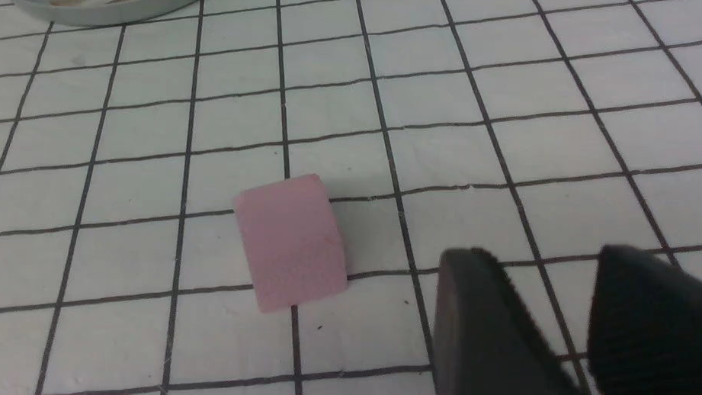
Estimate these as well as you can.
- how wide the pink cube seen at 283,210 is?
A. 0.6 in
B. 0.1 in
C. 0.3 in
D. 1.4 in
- D
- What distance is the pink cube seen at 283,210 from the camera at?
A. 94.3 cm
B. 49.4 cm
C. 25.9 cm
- C
